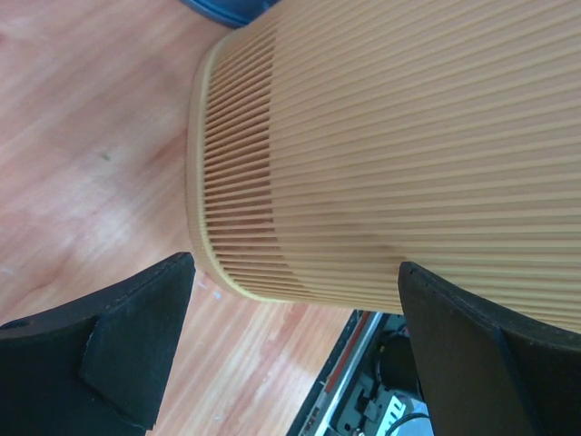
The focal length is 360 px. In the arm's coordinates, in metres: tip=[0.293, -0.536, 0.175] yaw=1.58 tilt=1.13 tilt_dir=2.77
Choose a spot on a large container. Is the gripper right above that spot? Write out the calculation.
Large container: pixel (369, 135)
Spot straight below the gripper: (171, 262)
Offset right in the picture: about 0.025 m
Offset up in the picture: about 0.057 m
Picture right, in the arm's axes = (cos(yaw), sin(yaw)) = (cos(1.58), sin(1.58)) = (-0.009, 1.000)
Picture up, in the arm's axes = (-sin(yaw), cos(yaw)) = (-1.000, -0.009)
Move = offset right * picture right + offset up * picture up = 0.025 * (-0.009, 1.000) + 0.057 * (-1.000, -0.009) = (-0.057, 0.024) m
Target = tip + move = (0.293, -0.536) + (-0.057, 0.024) = (0.236, -0.512) m
Length of the move = sqrt((-0.057)^2 + 0.024^2) = 0.062 m
Lined up (within 0.02 m)? 0.062 >= 0.02, so no
